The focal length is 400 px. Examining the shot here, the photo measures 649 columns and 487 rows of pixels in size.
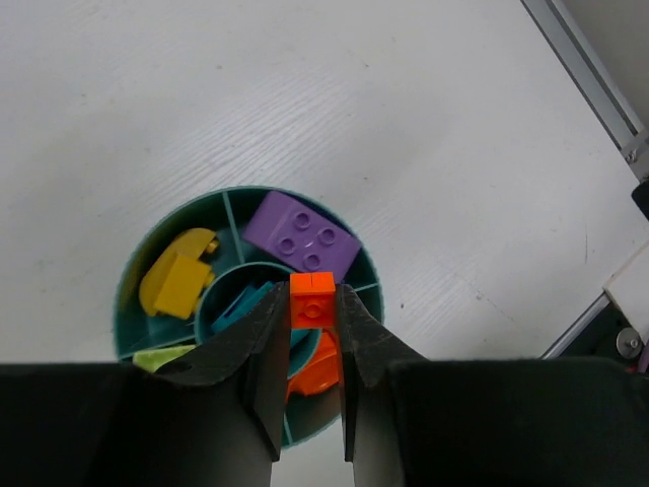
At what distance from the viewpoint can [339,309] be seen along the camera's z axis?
12.0cm

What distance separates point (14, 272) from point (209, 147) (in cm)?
16.2

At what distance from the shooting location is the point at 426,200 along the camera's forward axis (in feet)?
1.146

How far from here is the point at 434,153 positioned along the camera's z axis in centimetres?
35.3

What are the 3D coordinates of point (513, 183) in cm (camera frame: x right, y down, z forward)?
(17.5, -6.2, 37.1)

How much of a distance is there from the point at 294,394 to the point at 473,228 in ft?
0.706

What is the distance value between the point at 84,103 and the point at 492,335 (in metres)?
0.383

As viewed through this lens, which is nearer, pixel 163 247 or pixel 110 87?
pixel 163 247

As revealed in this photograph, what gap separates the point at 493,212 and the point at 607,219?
132 mm

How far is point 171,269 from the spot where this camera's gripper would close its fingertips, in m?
0.100

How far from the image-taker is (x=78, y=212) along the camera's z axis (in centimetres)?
28.5

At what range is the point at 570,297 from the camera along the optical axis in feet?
1.244

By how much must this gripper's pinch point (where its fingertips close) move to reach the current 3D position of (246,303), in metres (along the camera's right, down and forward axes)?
(-0.039, 0.014, 0.070)

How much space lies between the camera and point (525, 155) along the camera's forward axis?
14.79 inches

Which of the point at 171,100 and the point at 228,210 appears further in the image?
the point at 171,100

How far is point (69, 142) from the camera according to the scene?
0.286m

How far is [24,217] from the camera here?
0.909 ft

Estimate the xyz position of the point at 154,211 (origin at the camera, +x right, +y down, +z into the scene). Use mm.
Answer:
(-130, -28, 297)

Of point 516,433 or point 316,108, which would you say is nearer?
point 516,433

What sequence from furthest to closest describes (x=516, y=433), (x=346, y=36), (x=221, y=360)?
(x=346, y=36), (x=221, y=360), (x=516, y=433)

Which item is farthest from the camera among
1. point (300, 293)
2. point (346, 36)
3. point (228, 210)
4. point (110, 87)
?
point (346, 36)

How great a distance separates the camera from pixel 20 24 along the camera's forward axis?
0.283 m

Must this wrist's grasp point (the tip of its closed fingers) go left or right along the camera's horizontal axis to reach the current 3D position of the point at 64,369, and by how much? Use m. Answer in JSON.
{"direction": "left", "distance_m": 0.017}

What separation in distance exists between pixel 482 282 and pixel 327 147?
0.183m

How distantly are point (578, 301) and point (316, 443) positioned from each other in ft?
0.920

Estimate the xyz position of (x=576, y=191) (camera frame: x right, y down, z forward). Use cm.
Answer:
(24.5, -5.7, 38.7)

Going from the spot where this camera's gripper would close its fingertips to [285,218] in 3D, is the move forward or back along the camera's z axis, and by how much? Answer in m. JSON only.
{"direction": "forward", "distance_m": 0.062}
